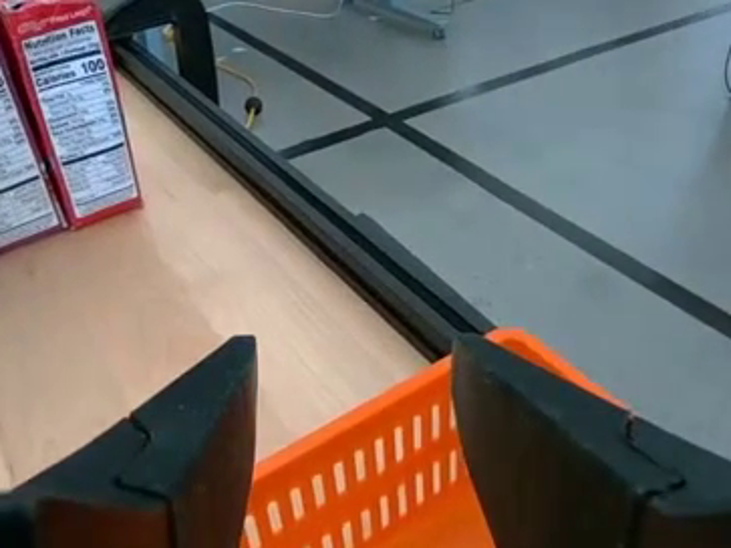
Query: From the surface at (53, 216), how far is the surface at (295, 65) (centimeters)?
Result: 240.9 cm
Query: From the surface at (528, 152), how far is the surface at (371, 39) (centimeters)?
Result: 107.5 cm
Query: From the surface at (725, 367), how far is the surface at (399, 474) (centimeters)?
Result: 142.2 cm
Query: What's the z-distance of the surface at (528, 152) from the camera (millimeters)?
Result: 2080 mm
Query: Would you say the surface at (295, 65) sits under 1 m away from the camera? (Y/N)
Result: N
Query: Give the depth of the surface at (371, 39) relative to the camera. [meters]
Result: 2.803 m
